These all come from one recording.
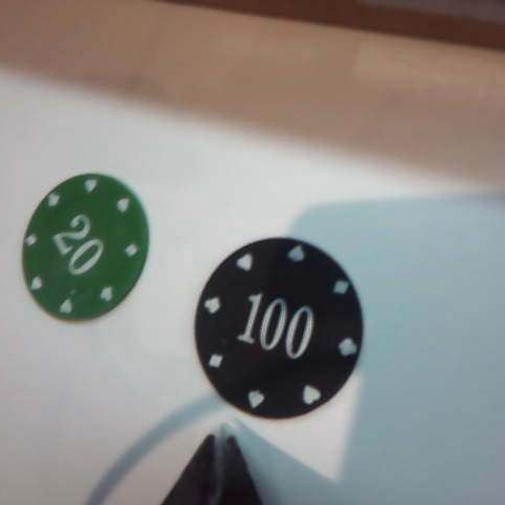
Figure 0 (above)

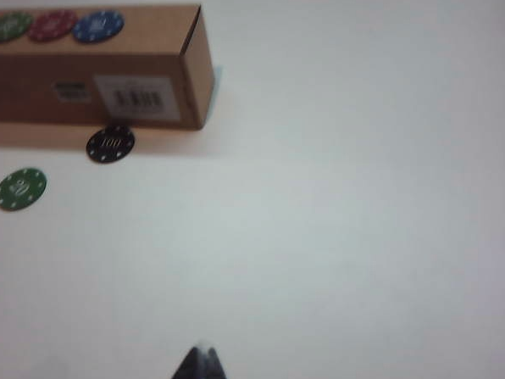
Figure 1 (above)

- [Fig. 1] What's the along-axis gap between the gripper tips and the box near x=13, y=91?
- 24.5 cm forward.
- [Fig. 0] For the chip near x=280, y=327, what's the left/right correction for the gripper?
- Best guess: 1.2 cm right.
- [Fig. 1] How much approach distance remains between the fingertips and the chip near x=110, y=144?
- About 22.5 cm.
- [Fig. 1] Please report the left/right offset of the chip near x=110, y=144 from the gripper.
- Estimate: 9.9 cm left.
